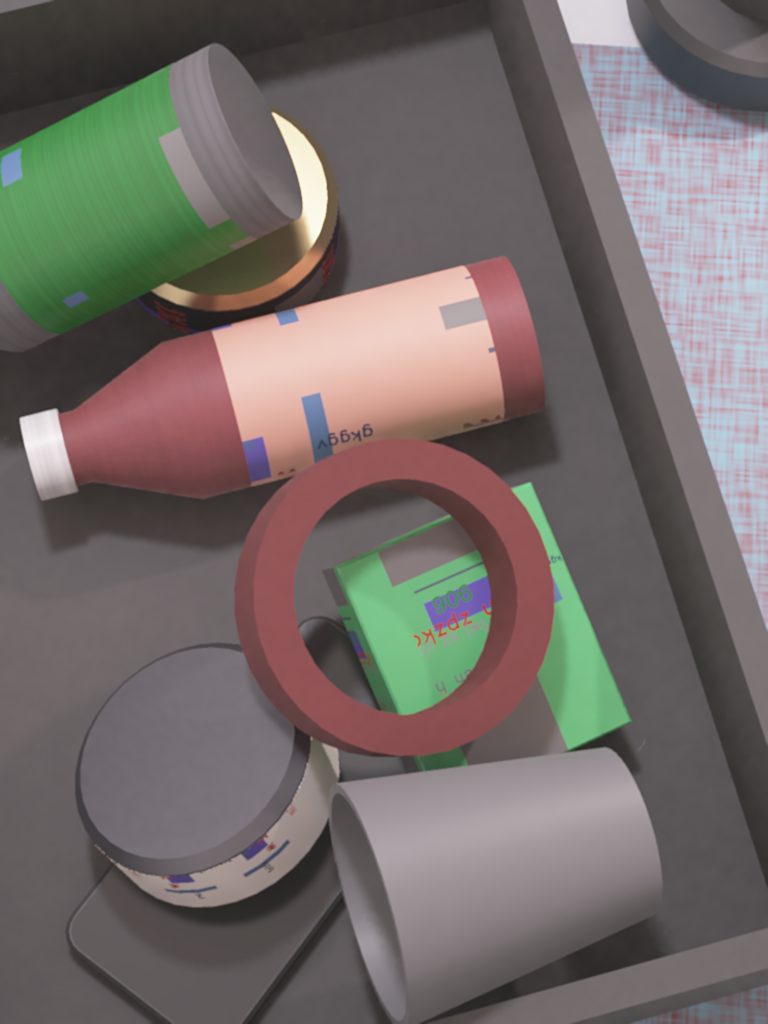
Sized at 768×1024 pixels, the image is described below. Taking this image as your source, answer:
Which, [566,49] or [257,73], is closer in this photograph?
[566,49]

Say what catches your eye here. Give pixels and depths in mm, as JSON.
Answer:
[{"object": "cup", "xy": [489, 872], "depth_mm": 712}, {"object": "can", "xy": [201, 780], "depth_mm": 772}]

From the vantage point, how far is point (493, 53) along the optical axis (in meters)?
0.912

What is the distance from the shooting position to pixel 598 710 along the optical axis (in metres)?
0.804

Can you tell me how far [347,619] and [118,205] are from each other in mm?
159

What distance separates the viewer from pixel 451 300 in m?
0.821

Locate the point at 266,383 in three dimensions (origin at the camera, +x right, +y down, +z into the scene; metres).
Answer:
(-0.040, -0.044, 0.811)

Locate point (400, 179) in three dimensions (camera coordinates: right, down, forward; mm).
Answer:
(6, -126, 896)

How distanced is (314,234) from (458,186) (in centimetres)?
7.3

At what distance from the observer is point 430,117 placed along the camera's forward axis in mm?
904

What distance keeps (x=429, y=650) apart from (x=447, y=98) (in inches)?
9.21

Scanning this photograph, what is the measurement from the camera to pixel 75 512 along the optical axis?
0.856 metres

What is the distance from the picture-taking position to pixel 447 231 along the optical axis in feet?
2.919

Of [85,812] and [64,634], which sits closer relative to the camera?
[85,812]

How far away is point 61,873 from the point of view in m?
0.817

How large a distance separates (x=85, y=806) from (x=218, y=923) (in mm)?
63

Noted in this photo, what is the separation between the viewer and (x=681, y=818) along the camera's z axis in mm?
823

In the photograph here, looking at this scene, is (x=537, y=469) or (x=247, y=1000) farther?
(x=537, y=469)
